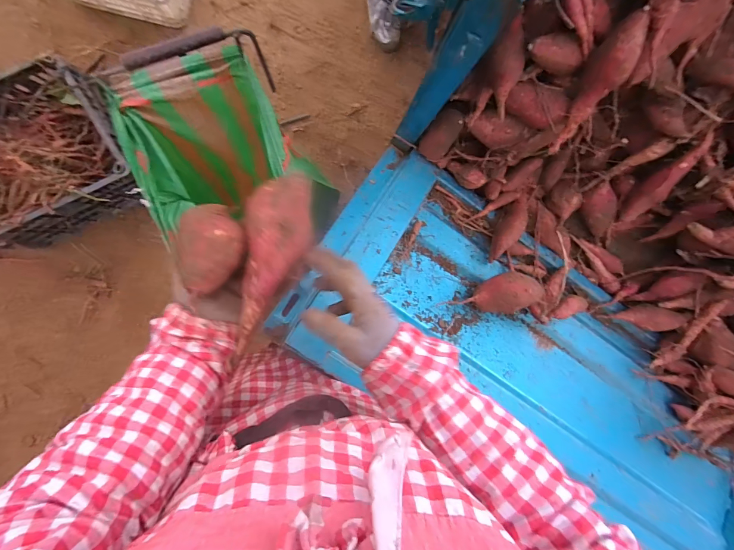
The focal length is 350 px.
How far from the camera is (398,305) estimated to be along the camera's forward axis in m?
0.587

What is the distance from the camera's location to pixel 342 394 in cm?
45.8

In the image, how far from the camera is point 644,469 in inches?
26.16

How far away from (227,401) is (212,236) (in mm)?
242

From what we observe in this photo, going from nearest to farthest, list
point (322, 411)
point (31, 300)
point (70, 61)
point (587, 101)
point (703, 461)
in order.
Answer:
point (322, 411), point (587, 101), point (703, 461), point (70, 61), point (31, 300)

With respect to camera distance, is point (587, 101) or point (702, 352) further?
point (702, 352)

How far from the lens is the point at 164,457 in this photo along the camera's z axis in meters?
0.323

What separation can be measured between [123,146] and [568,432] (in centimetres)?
86.2

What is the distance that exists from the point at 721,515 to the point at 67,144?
5.828 feet

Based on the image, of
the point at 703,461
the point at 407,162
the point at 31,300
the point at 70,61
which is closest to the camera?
the point at 407,162

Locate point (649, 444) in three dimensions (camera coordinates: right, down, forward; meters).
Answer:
(0.553, 0.330, 0.678)

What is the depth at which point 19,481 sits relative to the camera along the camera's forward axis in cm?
27.9

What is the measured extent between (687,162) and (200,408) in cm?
80.3

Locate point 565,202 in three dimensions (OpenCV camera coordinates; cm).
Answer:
(37.2, -13.6, 63.8)

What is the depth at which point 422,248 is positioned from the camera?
61.8 cm

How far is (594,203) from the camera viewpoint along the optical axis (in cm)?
64.6

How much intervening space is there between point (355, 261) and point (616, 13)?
48.0cm

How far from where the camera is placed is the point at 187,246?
0.385 metres

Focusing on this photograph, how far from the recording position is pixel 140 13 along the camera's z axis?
108.5 cm

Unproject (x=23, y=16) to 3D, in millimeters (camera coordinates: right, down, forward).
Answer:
(-1096, -829, 1108)

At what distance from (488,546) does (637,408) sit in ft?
2.172

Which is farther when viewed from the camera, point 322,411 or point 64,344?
point 64,344

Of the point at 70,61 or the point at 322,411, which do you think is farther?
the point at 70,61
